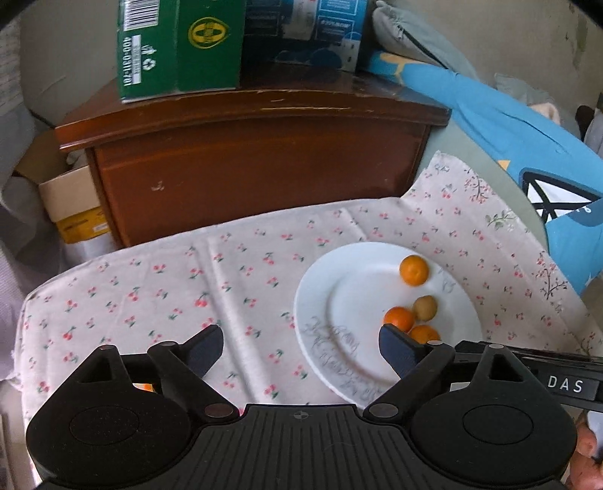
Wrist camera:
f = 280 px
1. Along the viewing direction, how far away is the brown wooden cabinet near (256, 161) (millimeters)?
Somewhere near 303mm.
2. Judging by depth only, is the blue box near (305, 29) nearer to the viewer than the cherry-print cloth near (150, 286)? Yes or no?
no
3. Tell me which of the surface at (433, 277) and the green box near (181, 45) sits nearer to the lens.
The green box near (181, 45), it seems.
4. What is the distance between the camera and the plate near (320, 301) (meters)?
Approximately 0.272m.
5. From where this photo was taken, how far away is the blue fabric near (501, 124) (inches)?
10.6in or so.
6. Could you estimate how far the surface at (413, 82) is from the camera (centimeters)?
Somewhere near 38.1cm.
